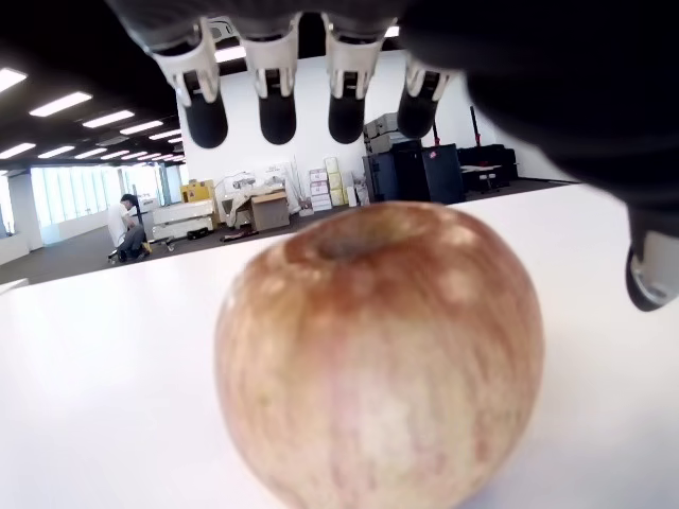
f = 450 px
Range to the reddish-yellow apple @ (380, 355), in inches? 2.7 inches
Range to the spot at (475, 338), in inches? 2.8 inches
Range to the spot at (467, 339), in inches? 2.8 inches
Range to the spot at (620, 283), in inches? 8.5 inches
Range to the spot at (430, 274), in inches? 3.0 inches
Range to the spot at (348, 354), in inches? 2.7 inches
